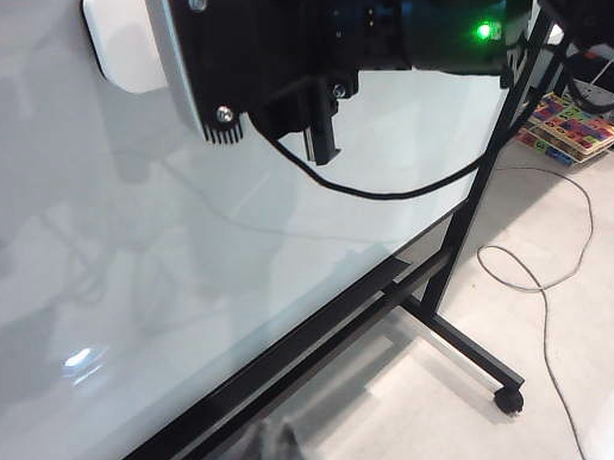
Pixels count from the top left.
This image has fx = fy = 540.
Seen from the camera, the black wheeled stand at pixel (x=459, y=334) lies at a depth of 135.8 centimeters.
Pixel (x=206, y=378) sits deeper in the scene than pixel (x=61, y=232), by 25.3 centimeters.
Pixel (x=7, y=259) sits 35.3 centimeters from the camera.
